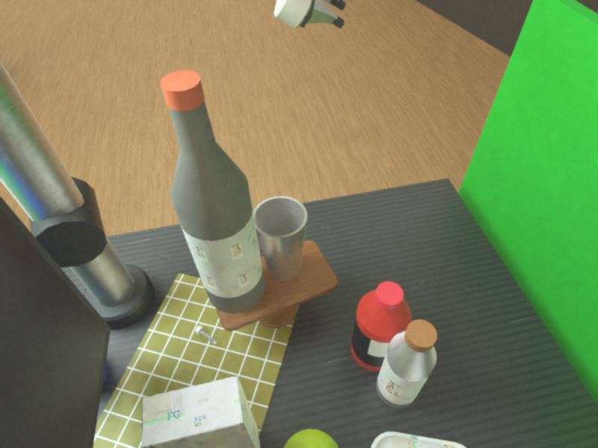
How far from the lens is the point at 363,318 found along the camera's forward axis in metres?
0.477

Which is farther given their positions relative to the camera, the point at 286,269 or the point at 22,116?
the point at 286,269

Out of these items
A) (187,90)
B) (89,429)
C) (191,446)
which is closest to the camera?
(187,90)

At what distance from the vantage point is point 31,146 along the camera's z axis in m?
0.380

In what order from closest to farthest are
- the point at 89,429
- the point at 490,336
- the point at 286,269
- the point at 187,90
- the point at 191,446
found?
the point at 187,90 → the point at 191,446 → the point at 89,429 → the point at 286,269 → the point at 490,336

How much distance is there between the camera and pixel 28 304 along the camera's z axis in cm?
34.6

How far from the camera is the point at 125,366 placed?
0.559m

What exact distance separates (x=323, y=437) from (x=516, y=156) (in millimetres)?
512

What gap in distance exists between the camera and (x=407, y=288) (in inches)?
24.71

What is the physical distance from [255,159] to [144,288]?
5.569ft

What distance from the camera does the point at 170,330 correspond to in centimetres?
58.9

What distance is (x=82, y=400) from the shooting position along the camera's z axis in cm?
41.3

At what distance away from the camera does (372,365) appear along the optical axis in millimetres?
534

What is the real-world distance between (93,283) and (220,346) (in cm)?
19.0

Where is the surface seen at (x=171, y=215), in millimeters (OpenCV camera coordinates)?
(-622, -42, 1980)

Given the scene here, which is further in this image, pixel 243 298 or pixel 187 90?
pixel 243 298

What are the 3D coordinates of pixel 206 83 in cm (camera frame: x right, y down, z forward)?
(-62.8, -95.8, 275.8)

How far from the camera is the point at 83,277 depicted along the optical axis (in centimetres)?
52.1

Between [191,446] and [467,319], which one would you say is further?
[467,319]

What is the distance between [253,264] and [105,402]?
0.922 feet

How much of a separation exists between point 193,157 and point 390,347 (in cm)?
29.0

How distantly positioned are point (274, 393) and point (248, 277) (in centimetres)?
17.3

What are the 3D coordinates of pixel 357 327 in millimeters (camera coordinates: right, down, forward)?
(72, 127, 499)
